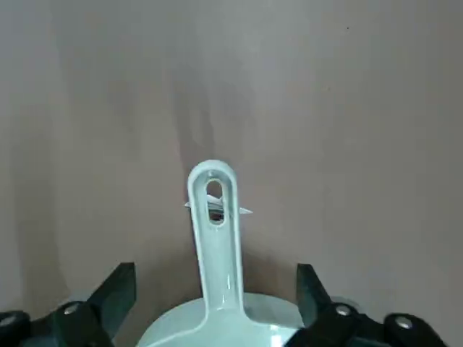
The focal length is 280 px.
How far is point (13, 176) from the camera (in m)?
0.257
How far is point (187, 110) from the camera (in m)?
0.257
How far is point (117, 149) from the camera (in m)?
0.258
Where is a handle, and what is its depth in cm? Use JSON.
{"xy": [215, 238], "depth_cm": 20.6}
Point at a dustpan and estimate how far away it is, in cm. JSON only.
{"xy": [230, 317], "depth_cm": 22.3}
